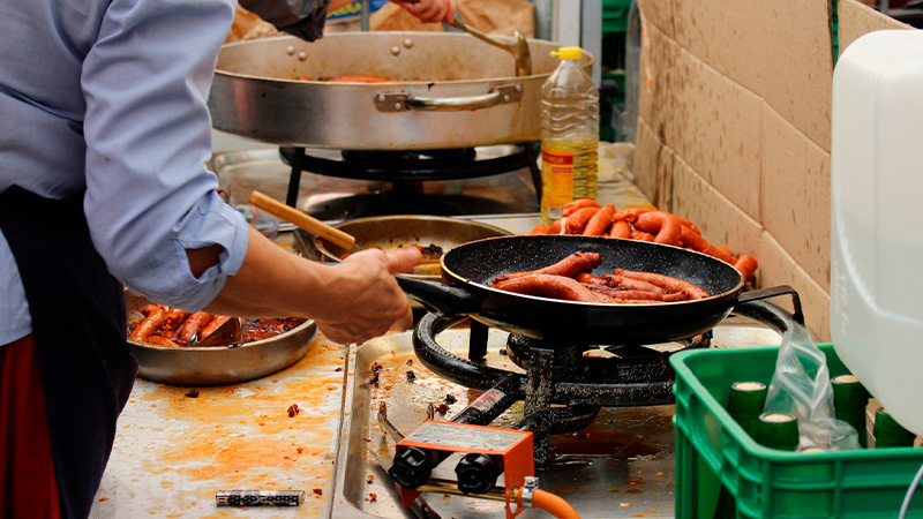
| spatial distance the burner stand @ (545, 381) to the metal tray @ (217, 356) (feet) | 1.6 |
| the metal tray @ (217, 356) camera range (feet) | 6.5 |
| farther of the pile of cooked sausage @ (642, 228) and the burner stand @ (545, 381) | pile of cooked sausage |
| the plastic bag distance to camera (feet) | 4.6 |
